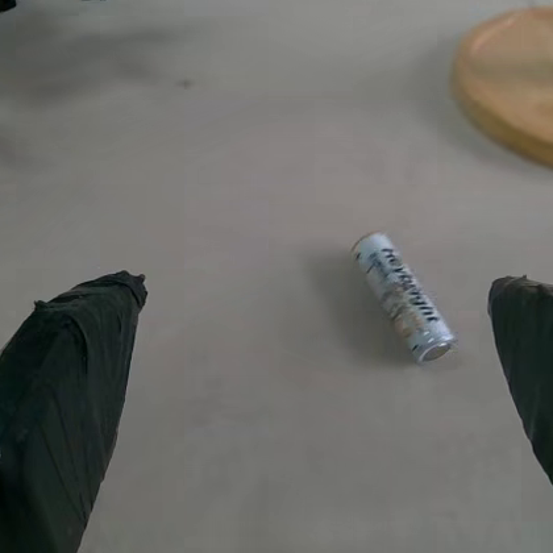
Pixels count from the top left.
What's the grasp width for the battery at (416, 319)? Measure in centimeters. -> about 1.4 centimeters
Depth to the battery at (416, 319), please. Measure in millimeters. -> about 165 millimeters
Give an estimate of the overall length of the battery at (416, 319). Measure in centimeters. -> about 4.9 centimeters
